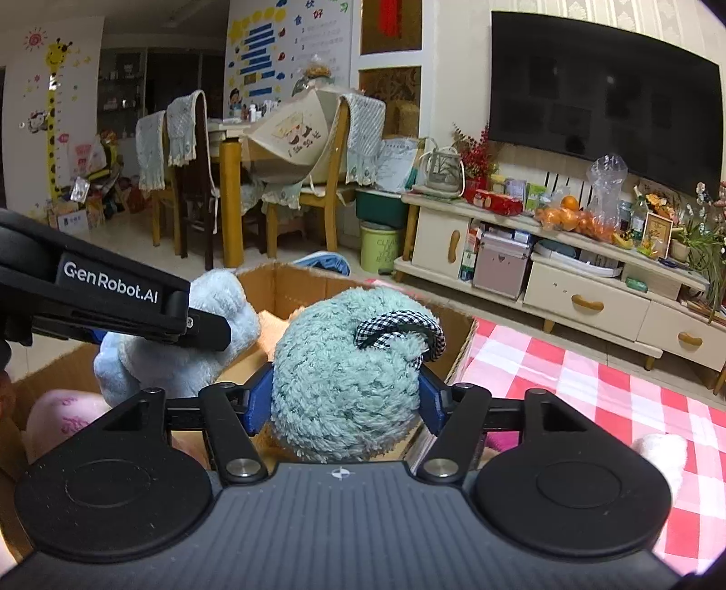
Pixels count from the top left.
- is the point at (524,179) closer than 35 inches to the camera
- no
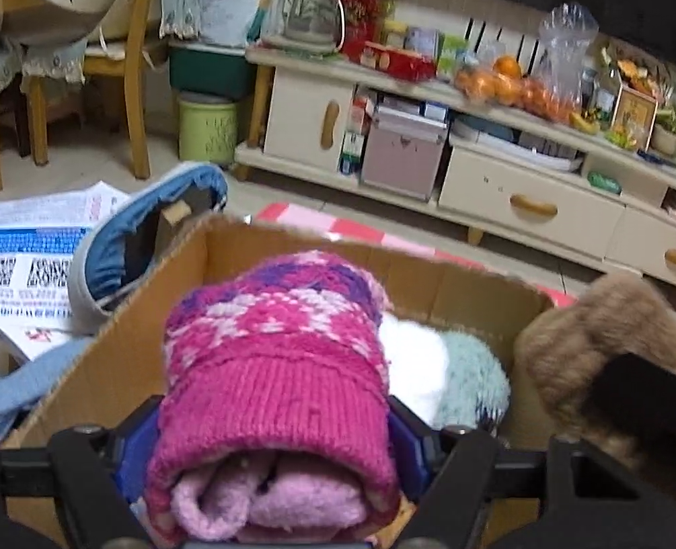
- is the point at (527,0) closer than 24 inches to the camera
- no
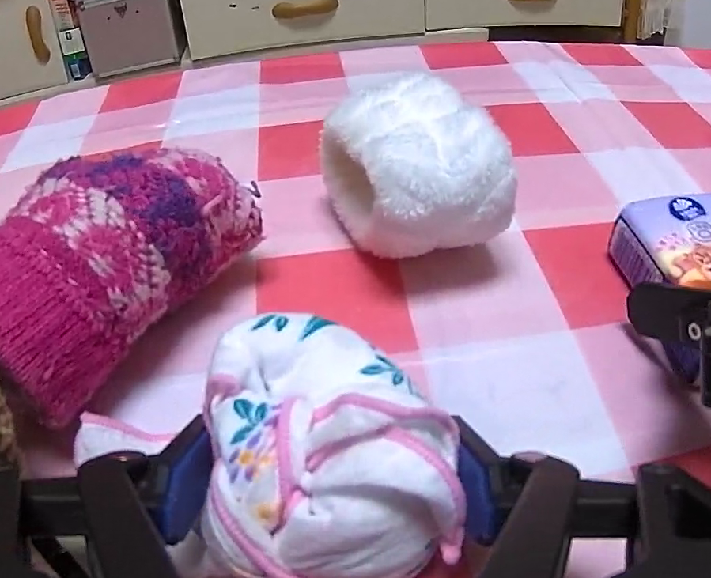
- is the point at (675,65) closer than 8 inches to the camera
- no
